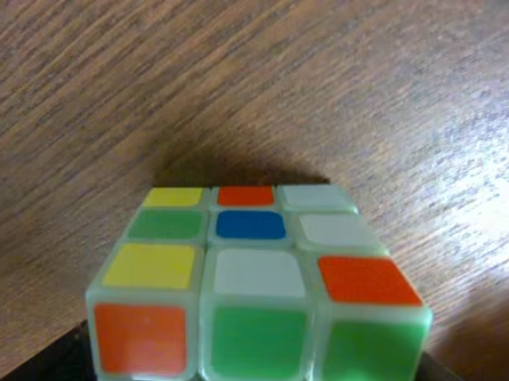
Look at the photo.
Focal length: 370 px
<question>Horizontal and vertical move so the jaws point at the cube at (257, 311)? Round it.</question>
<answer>Slide 0 in right and 1 in up.</answer>
